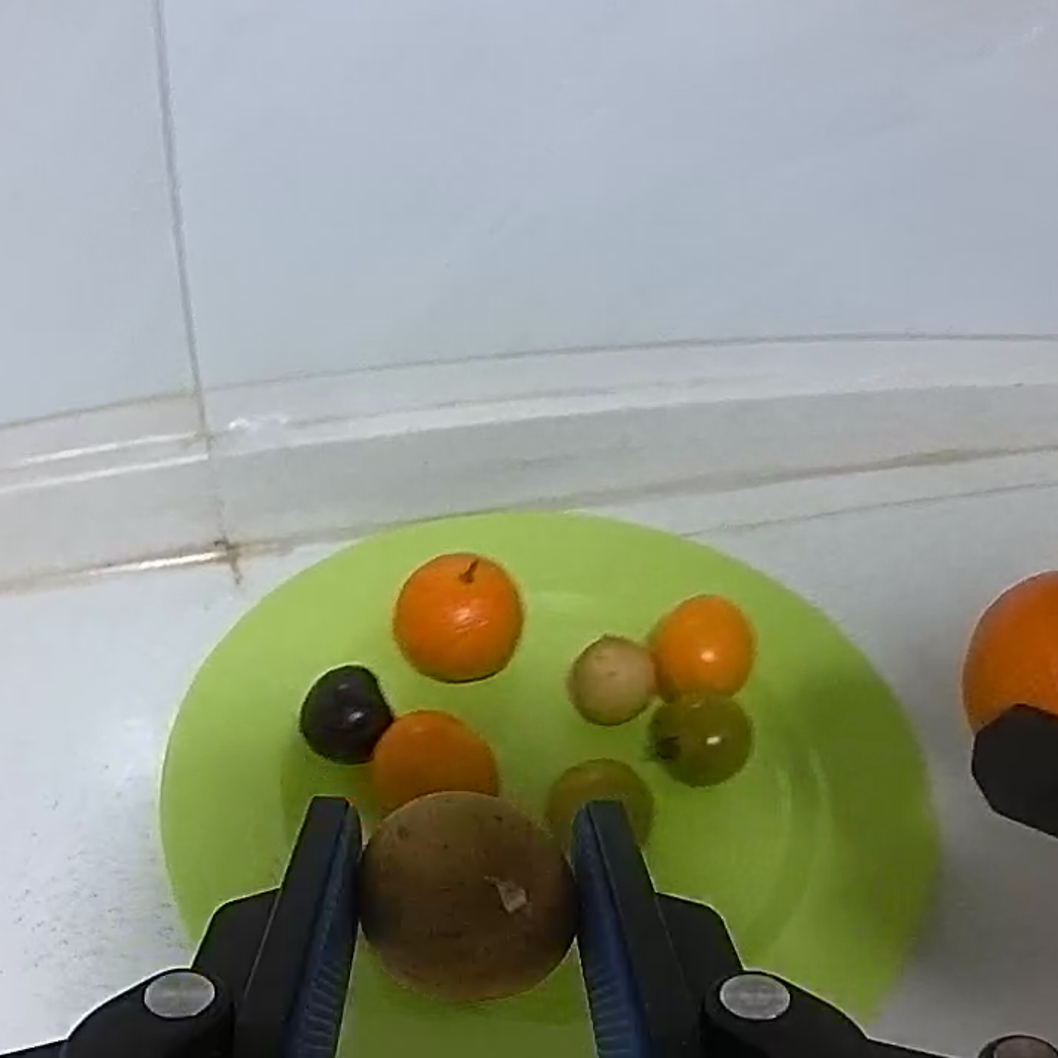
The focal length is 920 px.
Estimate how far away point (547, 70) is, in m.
0.271
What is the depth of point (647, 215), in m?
0.315
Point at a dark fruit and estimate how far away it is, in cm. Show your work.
Pixel: (346, 711)
Edge pixels: (318, 754), (372, 672)
Apparent size = √((372 - 318)² + (754 - 672)²) = 98 px
True size ≈ 2.8 cm
Depth = focal length × true size / apparent size = 920 × 2.8 / 98 = 26.3 cm
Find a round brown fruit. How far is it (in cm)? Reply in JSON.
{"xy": [470, 894], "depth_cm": 10.1}
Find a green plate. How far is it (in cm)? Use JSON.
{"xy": [835, 894], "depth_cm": 22.2}
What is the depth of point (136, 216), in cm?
26.9
